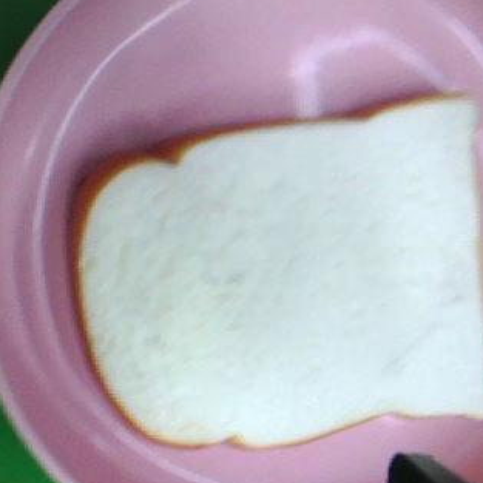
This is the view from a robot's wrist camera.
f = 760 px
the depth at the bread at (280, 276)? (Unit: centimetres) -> 22.6 cm
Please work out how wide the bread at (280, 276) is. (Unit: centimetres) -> 12.4 cm
